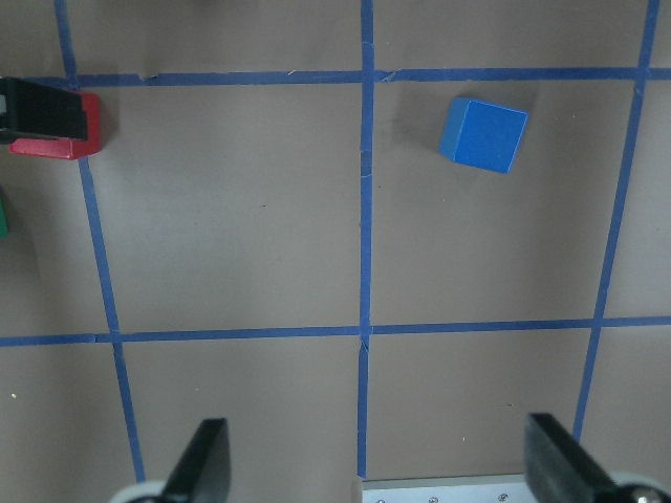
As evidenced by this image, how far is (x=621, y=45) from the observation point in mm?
410

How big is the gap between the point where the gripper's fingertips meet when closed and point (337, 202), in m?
0.303

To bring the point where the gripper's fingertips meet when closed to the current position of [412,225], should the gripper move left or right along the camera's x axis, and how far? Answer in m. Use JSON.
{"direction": "right", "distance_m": 0.058}

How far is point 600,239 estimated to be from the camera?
1.532 ft

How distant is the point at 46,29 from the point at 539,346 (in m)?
0.534

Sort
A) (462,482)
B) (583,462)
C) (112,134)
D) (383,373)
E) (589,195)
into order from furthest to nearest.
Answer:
(462,482)
(383,373)
(589,195)
(112,134)
(583,462)

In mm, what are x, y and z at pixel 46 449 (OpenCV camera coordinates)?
(-313, 213, 522)

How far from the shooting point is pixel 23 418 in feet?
1.666

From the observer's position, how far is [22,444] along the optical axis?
519 mm

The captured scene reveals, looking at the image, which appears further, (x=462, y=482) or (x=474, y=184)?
(x=462, y=482)

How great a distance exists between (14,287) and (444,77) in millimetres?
438

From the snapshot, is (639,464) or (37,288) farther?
(639,464)

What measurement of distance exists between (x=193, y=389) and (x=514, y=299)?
0.338 meters

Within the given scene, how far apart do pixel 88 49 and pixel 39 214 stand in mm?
153

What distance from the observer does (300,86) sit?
1.349 ft

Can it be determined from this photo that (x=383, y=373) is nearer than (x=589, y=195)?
No

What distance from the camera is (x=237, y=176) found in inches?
17.08

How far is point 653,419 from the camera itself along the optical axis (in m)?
0.540

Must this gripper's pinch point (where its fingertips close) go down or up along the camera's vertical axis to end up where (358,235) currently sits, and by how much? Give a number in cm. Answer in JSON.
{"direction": "up", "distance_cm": 7.3}

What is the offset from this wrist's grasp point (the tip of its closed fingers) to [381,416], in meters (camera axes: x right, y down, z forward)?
(0.035, 0.120, 0.364)

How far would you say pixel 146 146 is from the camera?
0.422 meters

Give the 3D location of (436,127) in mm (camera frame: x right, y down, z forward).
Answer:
(87, -109, 427)

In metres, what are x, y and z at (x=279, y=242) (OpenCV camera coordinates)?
(-0.054, -0.008, 0.456)

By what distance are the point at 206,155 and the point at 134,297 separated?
0.511 feet

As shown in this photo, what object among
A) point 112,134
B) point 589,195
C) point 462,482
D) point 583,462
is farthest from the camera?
point 462,482

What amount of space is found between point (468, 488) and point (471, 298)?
0.768 ft

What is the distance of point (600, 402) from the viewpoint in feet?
1.737
